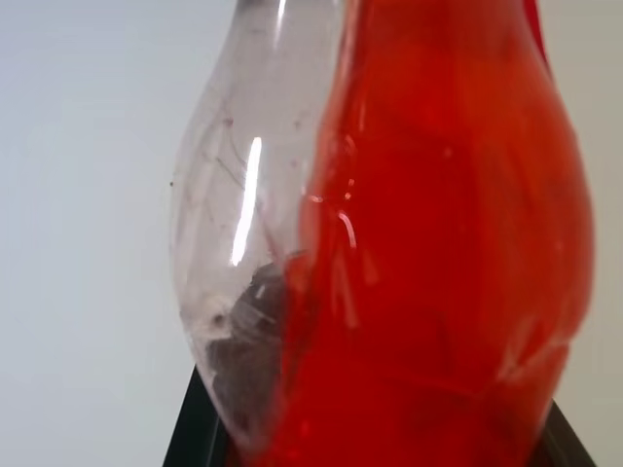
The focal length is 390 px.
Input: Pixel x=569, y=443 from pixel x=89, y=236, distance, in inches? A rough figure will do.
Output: 13 in
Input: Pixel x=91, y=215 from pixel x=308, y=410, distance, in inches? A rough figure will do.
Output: 12 in
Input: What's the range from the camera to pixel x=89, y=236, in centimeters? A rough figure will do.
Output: 30 cm
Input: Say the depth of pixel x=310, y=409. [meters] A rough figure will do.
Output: 0.06 m
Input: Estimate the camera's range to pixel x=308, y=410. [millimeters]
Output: 63 mm
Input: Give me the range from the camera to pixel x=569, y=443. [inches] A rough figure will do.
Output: 3 in
